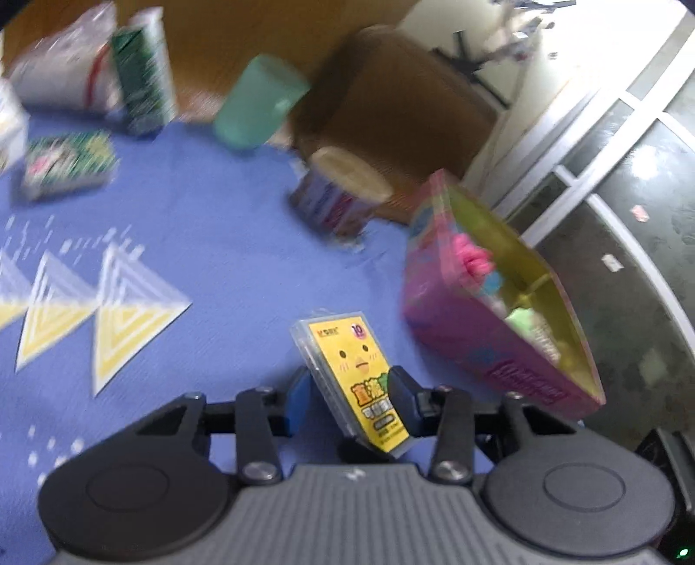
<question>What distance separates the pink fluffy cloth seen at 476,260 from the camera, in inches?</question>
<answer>11.2 in</answer>
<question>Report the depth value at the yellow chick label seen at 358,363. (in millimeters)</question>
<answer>170 mm</answer>
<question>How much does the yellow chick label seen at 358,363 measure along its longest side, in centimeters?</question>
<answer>7.6 cm</answer>
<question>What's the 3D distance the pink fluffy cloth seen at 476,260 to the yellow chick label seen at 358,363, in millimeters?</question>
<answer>174 mm</answer>
